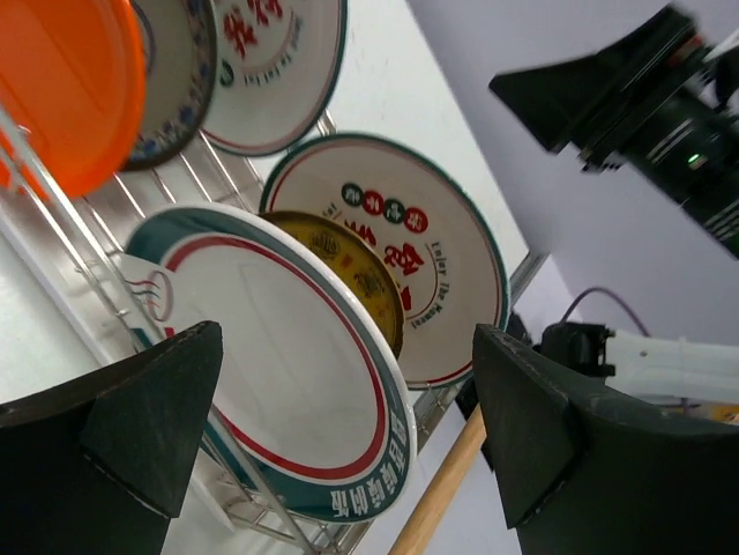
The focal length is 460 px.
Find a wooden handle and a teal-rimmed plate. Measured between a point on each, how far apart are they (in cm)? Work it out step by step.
Wooden handle: at (424, 519), depth ≈ 24.3 cm
Teal-rimmed plate: at (312, 393), depth ≈ 23.1 cm
Offset in the image plane ≈ 9.3 cm
Depth offset = 24.3 − 23.1 = 1.2 cm
Distance = √(offset in the image plane² + depth offset²) = √(9.3² + 1.2²) = 9.4 cm
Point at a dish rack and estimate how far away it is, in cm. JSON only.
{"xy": [211, 178], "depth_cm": 39.3}
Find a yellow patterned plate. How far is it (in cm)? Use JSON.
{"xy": [335, 243], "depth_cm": 30.2}
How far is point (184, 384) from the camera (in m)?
0.120
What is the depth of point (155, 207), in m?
0.352
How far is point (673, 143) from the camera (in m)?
0.281
